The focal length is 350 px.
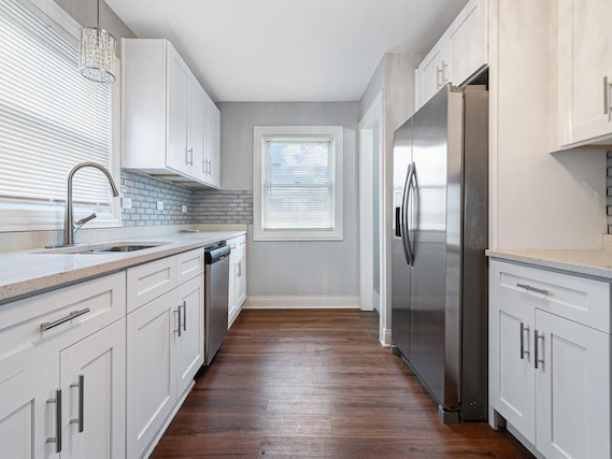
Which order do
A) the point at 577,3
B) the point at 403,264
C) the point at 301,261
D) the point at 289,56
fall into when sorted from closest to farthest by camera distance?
the point at 577,3, the point at 403,264, the point at 289,56, the point at 301,261

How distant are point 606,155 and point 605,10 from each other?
2.27ft

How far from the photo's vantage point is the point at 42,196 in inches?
72.1

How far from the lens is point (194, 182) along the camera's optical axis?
3.60 meters

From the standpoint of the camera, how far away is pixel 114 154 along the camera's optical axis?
249 centimetres

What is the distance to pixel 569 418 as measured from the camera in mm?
1304

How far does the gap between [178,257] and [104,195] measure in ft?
3.23

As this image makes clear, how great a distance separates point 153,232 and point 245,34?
1.82 meters

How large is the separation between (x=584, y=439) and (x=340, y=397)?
122 cm

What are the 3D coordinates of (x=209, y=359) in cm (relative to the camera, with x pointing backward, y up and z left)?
(-246, -91, 68)

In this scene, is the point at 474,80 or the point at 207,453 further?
the point at 474,80

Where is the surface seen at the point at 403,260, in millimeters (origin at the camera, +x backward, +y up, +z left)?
(-2501, -222, -695)

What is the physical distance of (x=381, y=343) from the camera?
3.08 metres

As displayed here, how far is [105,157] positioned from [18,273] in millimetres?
1756

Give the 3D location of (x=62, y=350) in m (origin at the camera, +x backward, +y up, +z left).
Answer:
(-0.95, -0.33, 0.66)

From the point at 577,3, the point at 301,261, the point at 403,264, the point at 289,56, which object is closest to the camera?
the point at 577,3

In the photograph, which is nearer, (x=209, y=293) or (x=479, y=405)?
(x=479, y=405)

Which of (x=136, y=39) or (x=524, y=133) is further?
(x=136, y=39)

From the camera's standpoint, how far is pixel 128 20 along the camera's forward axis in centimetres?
257

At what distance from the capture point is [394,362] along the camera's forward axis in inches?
105

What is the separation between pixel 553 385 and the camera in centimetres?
139

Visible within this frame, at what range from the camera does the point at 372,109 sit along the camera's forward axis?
345 cm

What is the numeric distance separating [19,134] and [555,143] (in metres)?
2.65
